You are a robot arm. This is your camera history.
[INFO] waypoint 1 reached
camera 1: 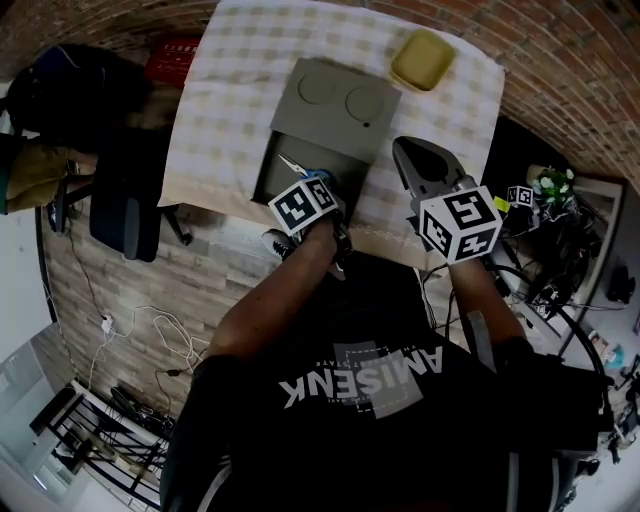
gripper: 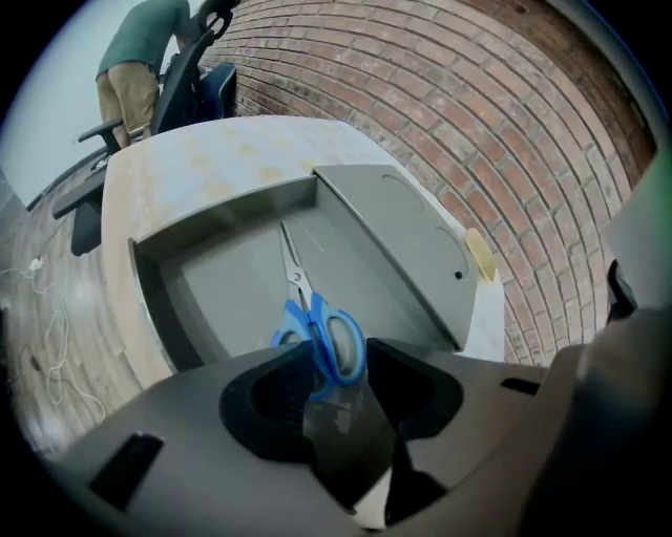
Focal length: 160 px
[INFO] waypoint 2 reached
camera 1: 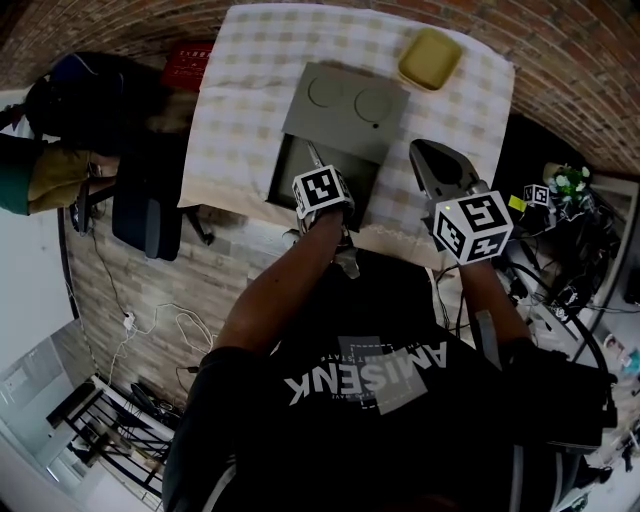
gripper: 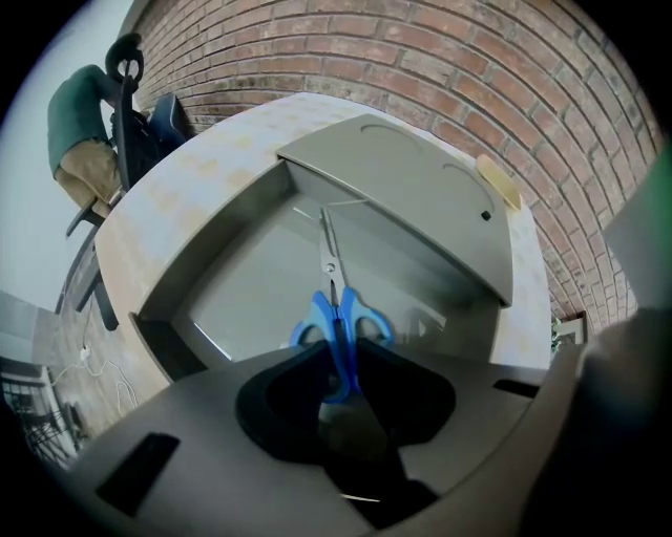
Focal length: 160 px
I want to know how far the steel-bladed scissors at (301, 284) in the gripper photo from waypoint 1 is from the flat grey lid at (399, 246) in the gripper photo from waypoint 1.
About 9.9 cm, straight-line.
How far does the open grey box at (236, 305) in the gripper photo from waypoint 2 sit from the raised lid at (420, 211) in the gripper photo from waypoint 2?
Looks like 14.6 cm.
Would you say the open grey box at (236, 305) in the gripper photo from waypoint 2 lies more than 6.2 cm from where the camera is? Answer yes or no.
Yes.
